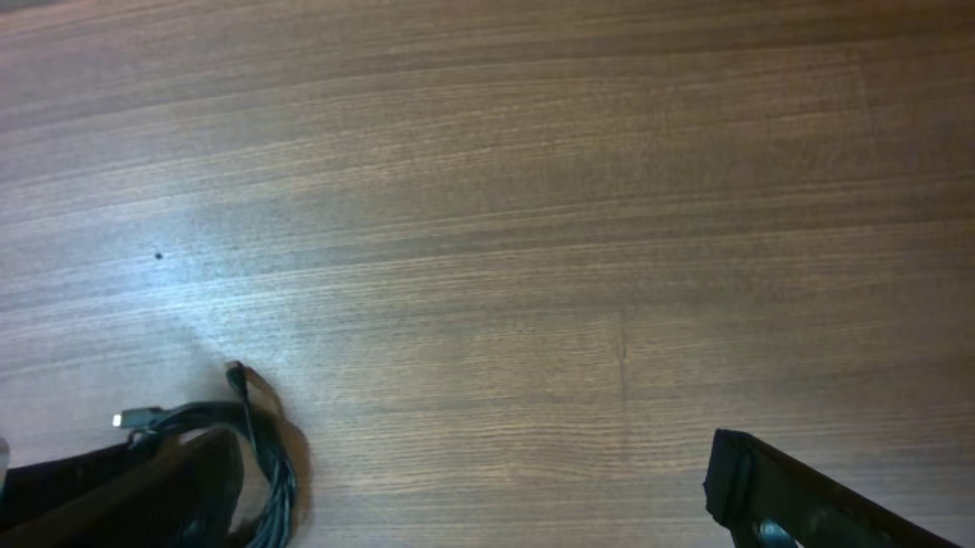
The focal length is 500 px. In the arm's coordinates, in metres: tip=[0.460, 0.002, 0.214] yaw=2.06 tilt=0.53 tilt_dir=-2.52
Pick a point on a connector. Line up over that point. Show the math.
Connector: at (140, 417)
Going straight down, the gripper lands at: (510, 361)
Error right in the image ≈ -0.255 m
Error up in the image ≈ -0.043 m
Image right, in the arm's axes = (cos(yaw), sin(yaw)) = (cos(2.06), sin(2.06)) = (-0.470, 0.883)
Image up, in the arm's axes = (-sin(yaw), cos(yaw)) = (-0.883, -0.470)
Move = error right × image right + error up × image up = -0.255 × (-0.470, 0.883) + (-0.043) × (-0.883, -0.470) = (0.158, -0.205) m
Target = tip + move = (0.460, 0.002) + (0.158, -0.205) = (0.618, -0.203) m
Length of the move = √(0.158² + (-0.205)²) = 0.259 m
Lined up before the move (within 0.02 m)? 0.259 ≥ 0.02, so no
